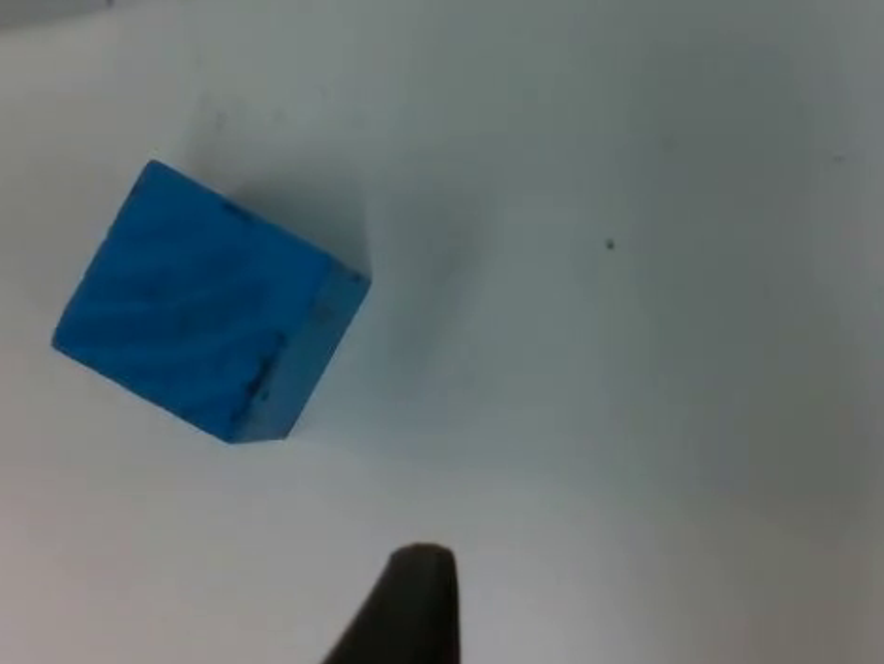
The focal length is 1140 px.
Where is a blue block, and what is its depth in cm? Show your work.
Position in the image: (204, 307)
Edge pixels: (98, 250), (322, 373)
Size in pixels = sqrt((322 - 98)^2 + (373 - 250)^2) = 256 px
True size ≈ 6.4 cm
Distance = focal length * true size / size in pixels = 1140 * 6.4 / 256 = 28.5 cm
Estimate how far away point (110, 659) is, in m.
0.306
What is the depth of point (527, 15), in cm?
31.5
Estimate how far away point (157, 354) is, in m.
0.262
